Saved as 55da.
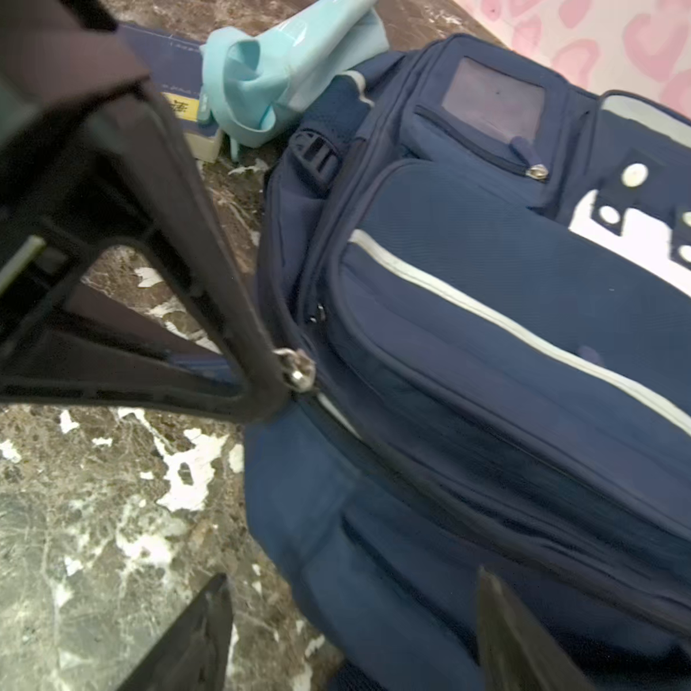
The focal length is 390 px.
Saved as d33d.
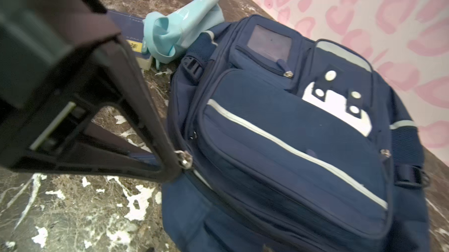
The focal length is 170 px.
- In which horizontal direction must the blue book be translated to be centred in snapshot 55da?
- right
